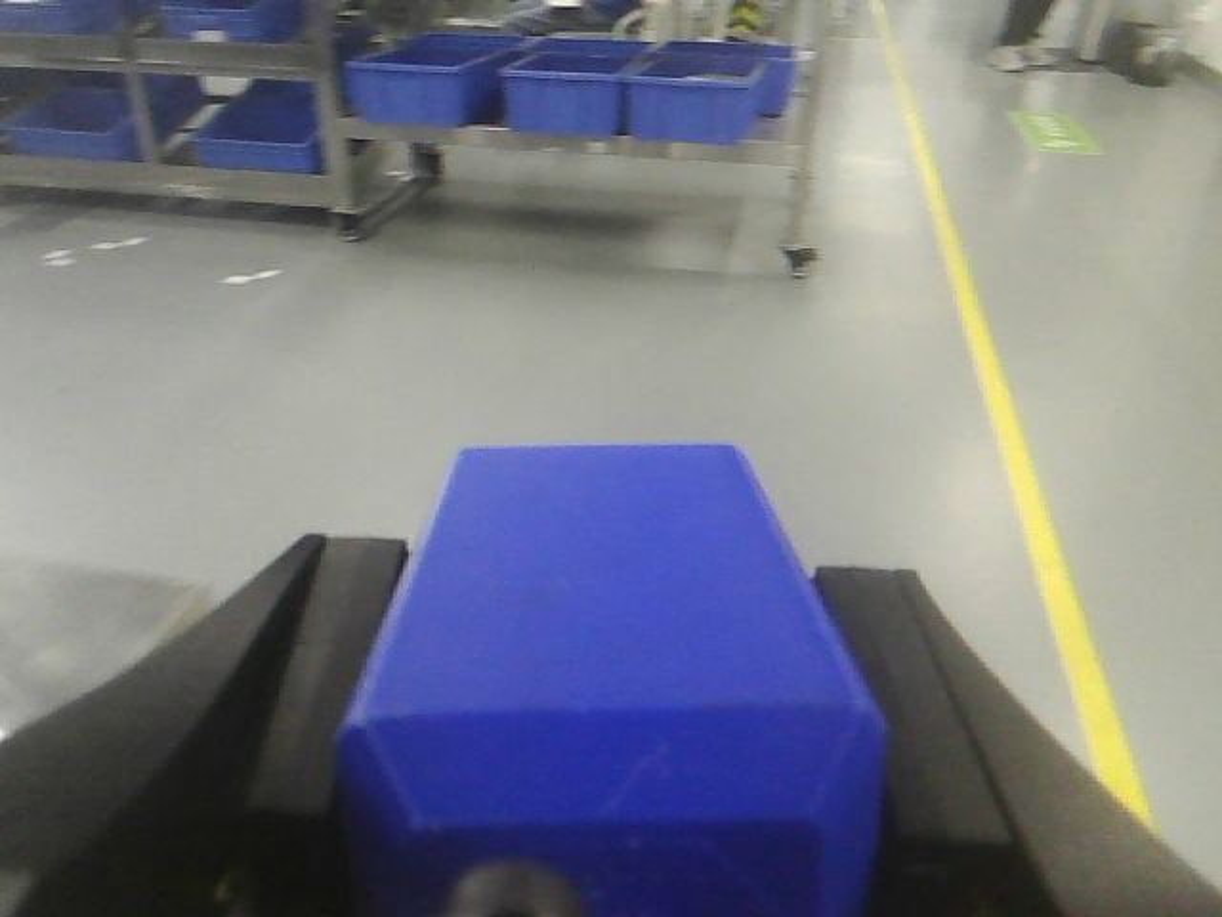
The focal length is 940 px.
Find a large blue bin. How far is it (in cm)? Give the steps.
Position in the image: (613, 696)
Edges: (363, 681), (862, 681)
Size in pixels = 862 - 363 = 499 px
Actual size ≈ 4.1 cm
Distance = focal length · actual size / size in pixels = 940 · 4.1 / 499 = 7.7 cm
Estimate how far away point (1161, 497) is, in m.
1.896
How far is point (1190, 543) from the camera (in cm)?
174.9
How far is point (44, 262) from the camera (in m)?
2.688
